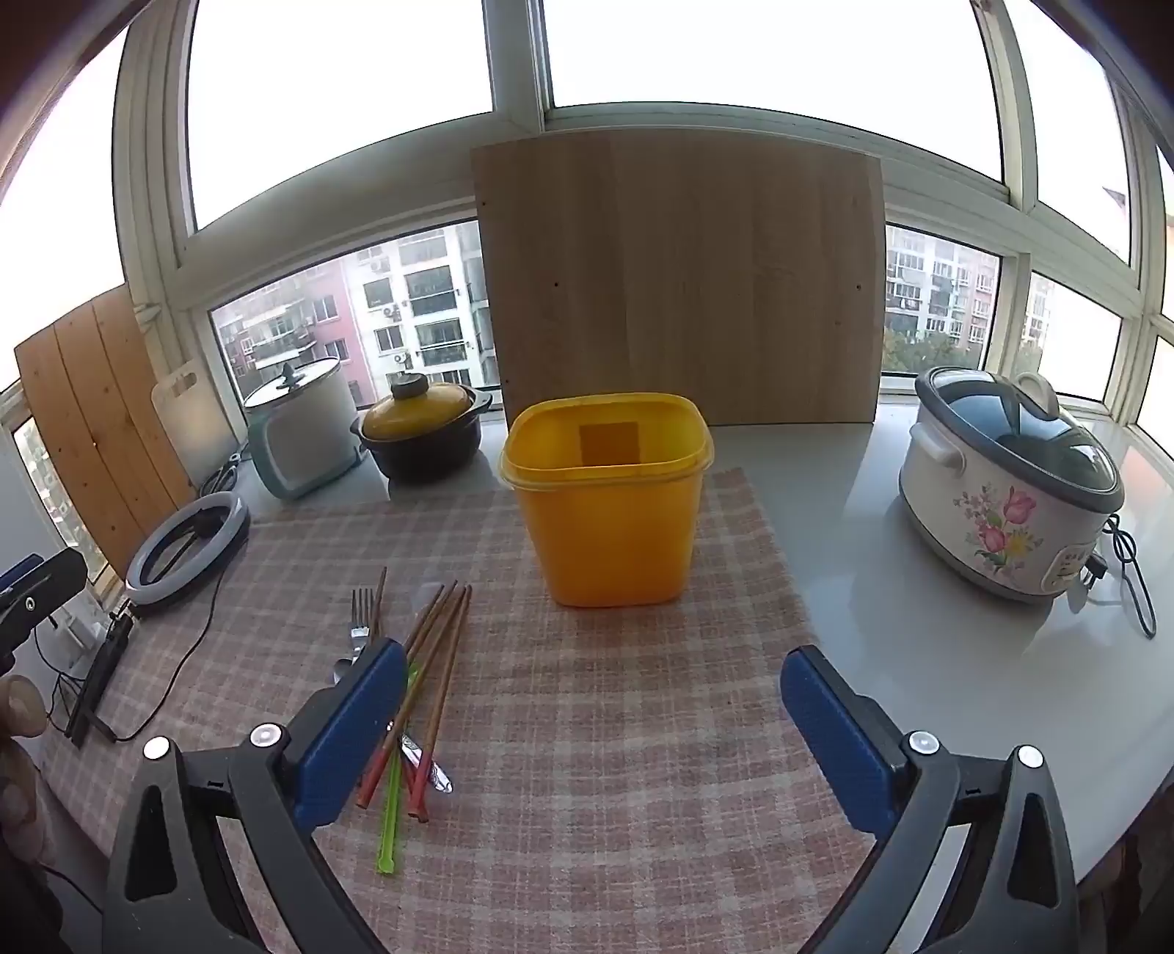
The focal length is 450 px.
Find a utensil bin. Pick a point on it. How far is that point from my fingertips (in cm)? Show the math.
Where the fingertips would meet: pixel (594, 634), depth: about 12.9 cm
Utensil bin: pixel (605, 472), depth: about 27.2 cm
Ahead = object depth - fingertip depth = 27.2 - 12.9 = 14.3 cm
Right of the fingertips: about 0.8 cm
Down from the fingertips: about -5.9 cm
Total distance = sqrt(ahead^2 + right^2 + down^2) = sqrt(14.3^2 + 0.8^2 + (-5.9)^2) = 15.5 cm
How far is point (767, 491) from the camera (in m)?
0.477
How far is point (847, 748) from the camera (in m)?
0.071
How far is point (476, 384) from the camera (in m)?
0.718
